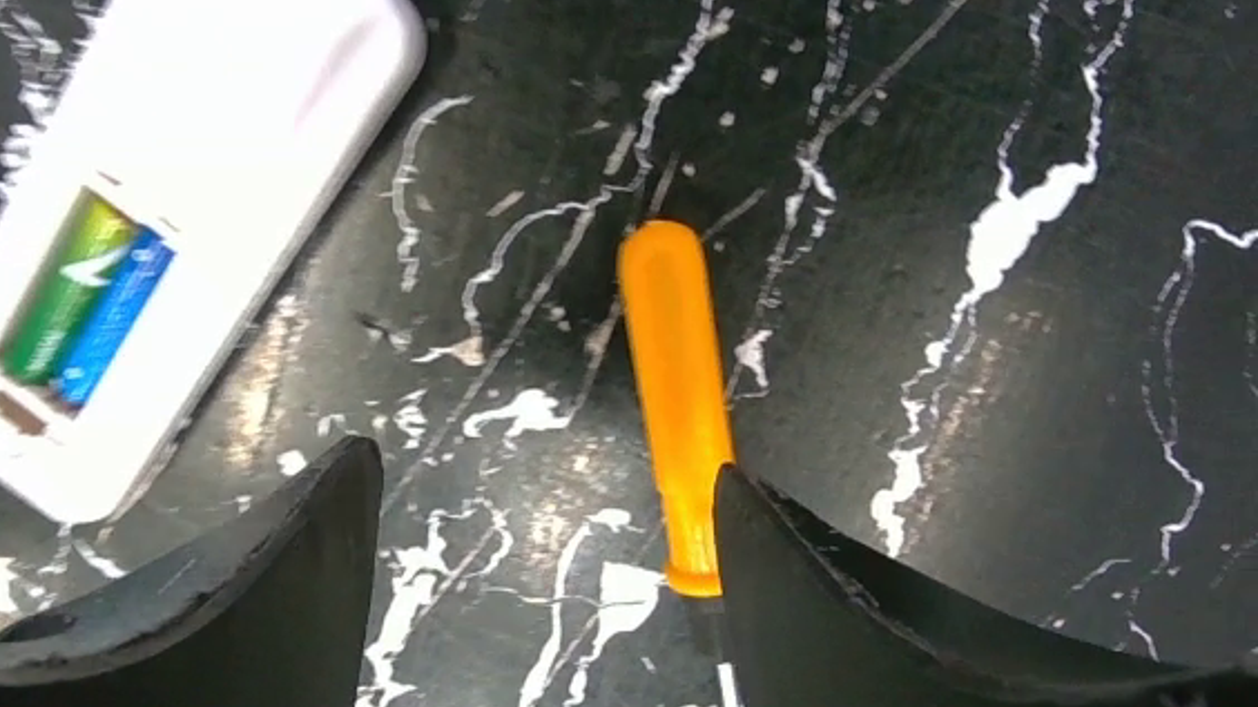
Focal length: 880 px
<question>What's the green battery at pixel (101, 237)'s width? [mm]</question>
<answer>About 10 millimeters.</answer>
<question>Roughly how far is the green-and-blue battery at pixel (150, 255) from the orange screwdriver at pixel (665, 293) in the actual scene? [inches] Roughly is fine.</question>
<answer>About 4 inches.</answer>
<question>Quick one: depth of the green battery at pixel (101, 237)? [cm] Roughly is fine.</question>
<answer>About 16 centimeters.</answer>
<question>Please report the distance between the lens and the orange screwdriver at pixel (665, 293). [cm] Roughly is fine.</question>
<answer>About 16 centimeters.</answer>
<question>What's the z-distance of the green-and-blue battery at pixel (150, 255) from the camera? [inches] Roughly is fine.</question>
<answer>About 6 inches.</answer>
